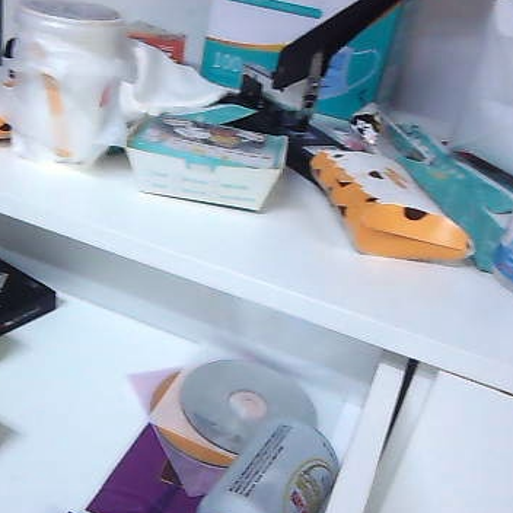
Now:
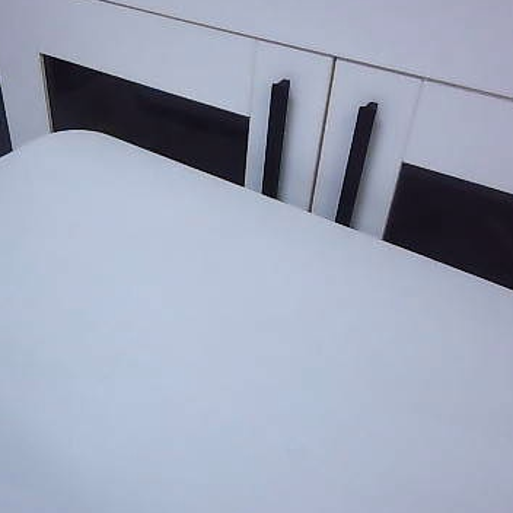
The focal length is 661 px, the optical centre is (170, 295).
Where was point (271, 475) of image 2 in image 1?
out of view
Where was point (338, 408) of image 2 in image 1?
out of view
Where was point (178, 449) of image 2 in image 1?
out of view
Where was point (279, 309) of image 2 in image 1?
out of view
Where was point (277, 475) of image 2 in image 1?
out of view
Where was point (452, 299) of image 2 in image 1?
out of view
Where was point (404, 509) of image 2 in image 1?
out of view
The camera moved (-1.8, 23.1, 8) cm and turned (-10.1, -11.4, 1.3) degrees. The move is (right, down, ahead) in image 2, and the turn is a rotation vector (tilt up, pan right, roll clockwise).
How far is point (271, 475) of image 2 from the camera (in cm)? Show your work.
Match in image 1: out of view, so can't triangulate
Depth by eye ≈ 36.3 cm
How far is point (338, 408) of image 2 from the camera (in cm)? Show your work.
Match in image 1: out of view, so can't triangulate
Depth by eye ≈ 39.8 cm
